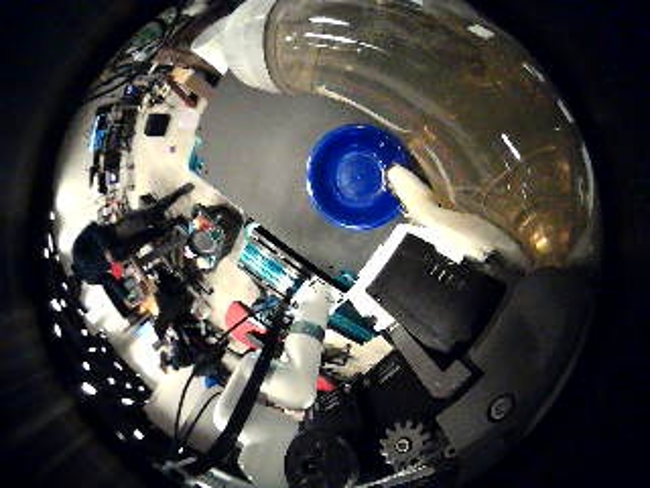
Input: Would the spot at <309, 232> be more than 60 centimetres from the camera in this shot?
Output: nope
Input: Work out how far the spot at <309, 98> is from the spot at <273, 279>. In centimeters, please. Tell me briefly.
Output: Roughly 51.2 centimetres in a straight line.
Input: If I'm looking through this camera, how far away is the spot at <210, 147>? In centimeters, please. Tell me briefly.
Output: Roughly 30.9 centimetres.
